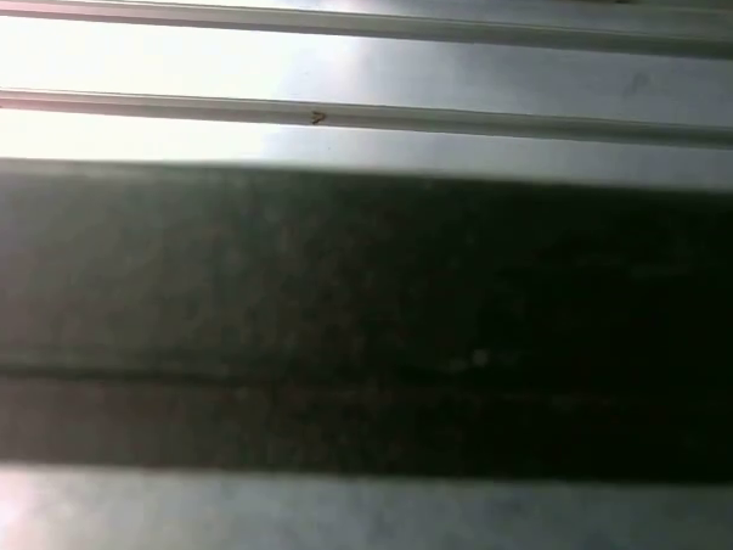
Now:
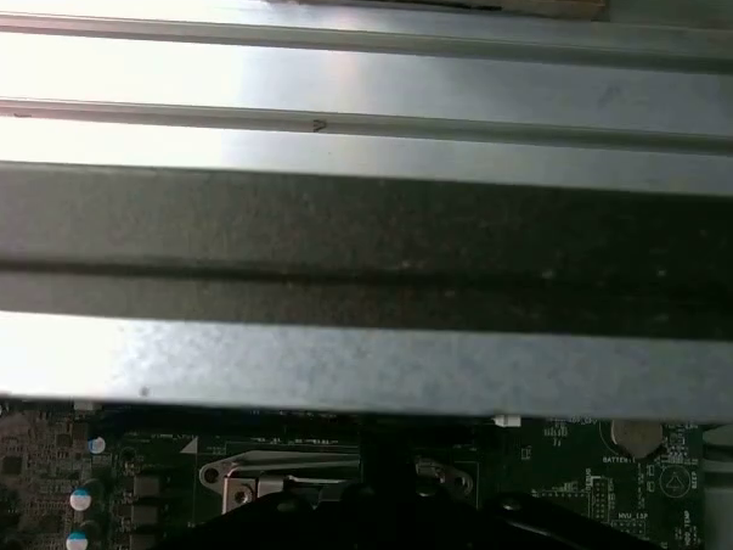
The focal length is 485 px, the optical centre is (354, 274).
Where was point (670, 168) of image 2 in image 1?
[702, 165]
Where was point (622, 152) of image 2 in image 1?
[650, 148]
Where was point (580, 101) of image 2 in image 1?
[603, 91]
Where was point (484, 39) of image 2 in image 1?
[498, 23]
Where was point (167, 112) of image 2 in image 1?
[150, 102]
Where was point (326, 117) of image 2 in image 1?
[325, 108]
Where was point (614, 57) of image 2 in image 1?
[641, 43]
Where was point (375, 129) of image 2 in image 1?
[378, 121]
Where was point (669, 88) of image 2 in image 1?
[701, 77]
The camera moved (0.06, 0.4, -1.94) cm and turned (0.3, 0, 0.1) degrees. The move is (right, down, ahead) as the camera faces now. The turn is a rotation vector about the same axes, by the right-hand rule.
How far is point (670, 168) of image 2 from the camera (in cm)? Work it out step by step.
In image 1: (702, 165)
Lens distortion: small
With the camera's turn undone = (702, 165) rotated by (-0.3, 0, -0.1) degrees = (701, 167)
Shift in x = 701 - 670 = 31 px
Pixels from centre = 701 - 354 = 347 px
Depth = (focal length × move right - pixels from centre × move ahead) / shift = (485 × 0.06 - 347 × (-1.94)) / 31 = (29.1 - (-673.18)) / 31 = 702.28 / 31 = 22.7 cm
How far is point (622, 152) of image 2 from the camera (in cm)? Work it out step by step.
In image 1: (650, 148)
Lens distortion: small
With the camera's turn undone = (650, 148) rotated by (-0.3, 0, -0.1) degrees = (649, 150)
Shift in x = 649 - 622 = 27 px
Pixels from centre = 649 - 354 = 295 px
Depth = (focal length × move right - pixels from centre × move ahead) / shift = (485 × 0.06 - 295 × (-1.94)) / 27 = (29.1 - (-572.3)) / 27 = 601.4 / 27 = 22.3 cm
